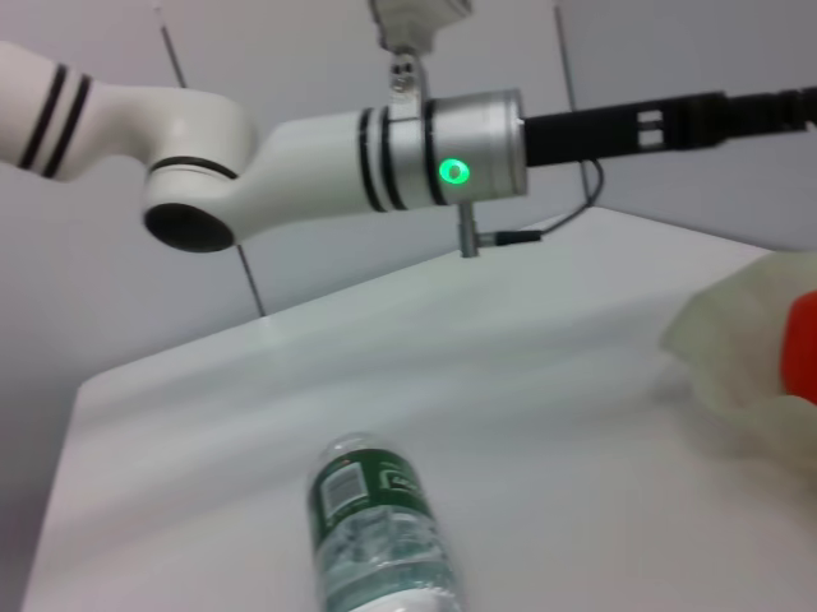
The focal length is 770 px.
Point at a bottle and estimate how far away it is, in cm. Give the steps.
Location: (377, 529)
Endpoints: (311, 534), (434, 519)
Size in the image = √((434 - 311)² + (534 - 519)²) = 124 px
Physical size ≈ 5.7 cm
Distance from the camera = focal length · physical size / size in the image = 770 · 5.7 / 124 = 35.4 cm
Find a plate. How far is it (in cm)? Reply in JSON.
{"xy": [734, 338], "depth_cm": 45.8}
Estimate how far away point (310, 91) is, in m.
0.798
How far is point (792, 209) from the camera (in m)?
0.621
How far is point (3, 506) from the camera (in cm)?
83.3
